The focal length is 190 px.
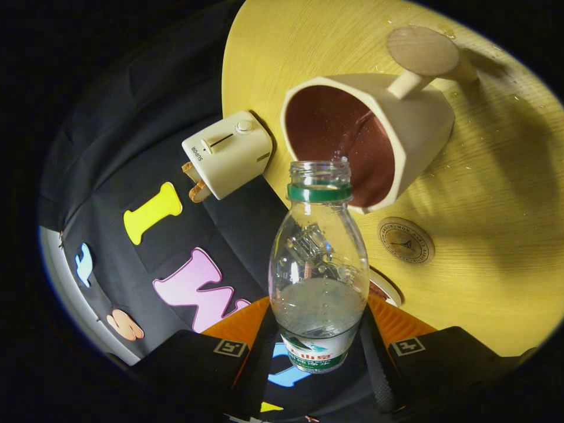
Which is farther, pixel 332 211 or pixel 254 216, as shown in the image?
pixel 254 216

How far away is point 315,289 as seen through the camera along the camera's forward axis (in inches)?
3.45

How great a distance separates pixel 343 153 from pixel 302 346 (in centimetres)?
15.2

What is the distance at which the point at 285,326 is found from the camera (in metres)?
0.098

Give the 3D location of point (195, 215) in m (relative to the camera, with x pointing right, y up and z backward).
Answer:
(-0.305, -0.014, -0.624)

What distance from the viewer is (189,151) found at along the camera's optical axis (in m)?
0.305

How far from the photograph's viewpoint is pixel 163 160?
2.329 feet

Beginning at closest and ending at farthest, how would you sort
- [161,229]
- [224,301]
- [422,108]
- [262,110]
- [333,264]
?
1. [422,108]
2. [333,264]
3. [262,110]
4. [224,301]
5. [161,229]

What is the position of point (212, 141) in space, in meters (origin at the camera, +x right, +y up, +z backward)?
(-0.130, 0.142, -0.311)

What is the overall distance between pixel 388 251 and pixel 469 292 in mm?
163

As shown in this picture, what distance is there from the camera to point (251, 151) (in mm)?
334

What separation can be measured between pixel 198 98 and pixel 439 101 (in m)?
0.956

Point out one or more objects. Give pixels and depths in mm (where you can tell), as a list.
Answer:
- cream cup (410,126): 49 mm
- round light-wood table (516,194)
- round wooden coaster (406,239): 211 mm
- clear plastic bottle (318,264)
- small cream toaster (226,154): 317 mm

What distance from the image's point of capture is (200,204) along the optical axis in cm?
63.6

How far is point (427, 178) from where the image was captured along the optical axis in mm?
138

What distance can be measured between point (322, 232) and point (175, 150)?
2.864 feet

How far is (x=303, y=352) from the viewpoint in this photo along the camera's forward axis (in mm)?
100

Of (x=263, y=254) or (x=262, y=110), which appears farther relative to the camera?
(x=263, y=254)
